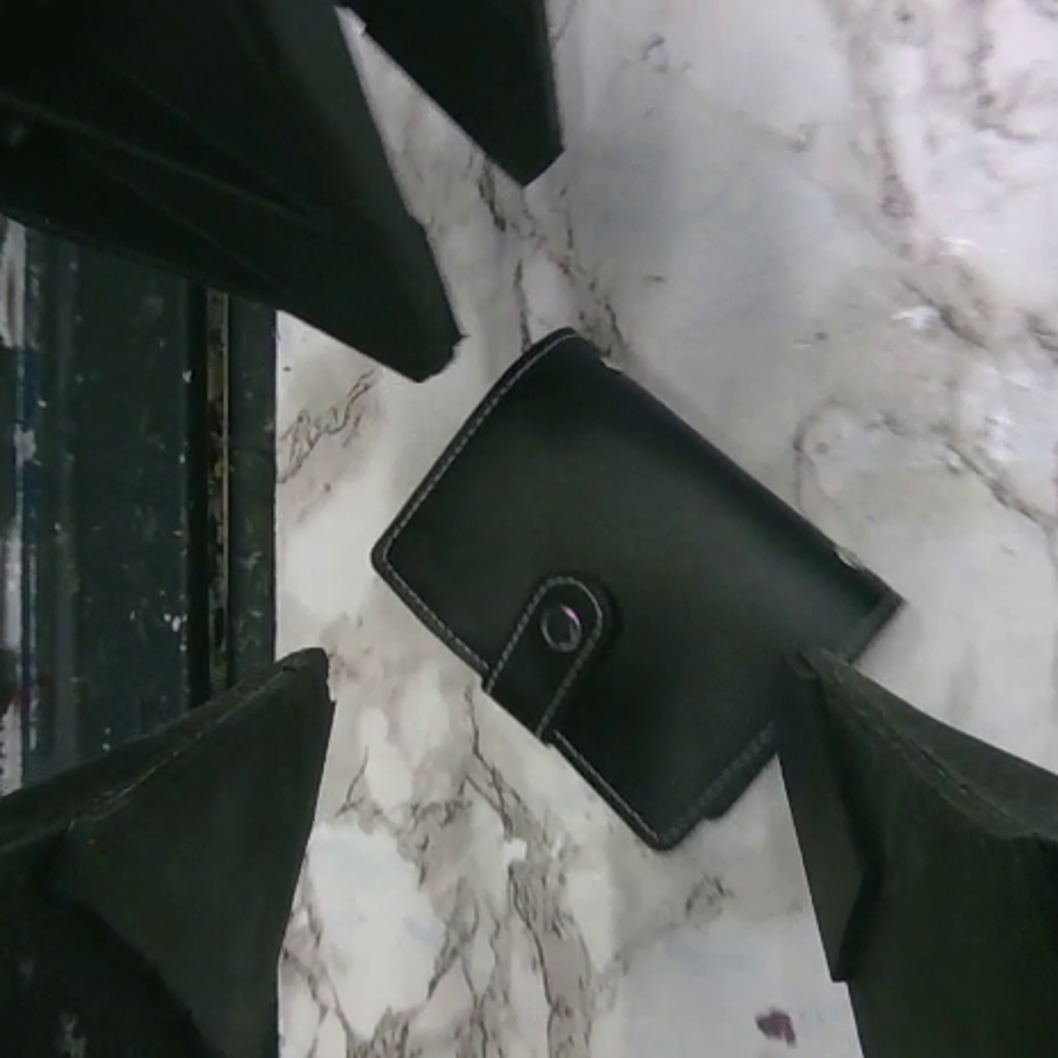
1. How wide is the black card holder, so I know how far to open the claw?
3.9 inches
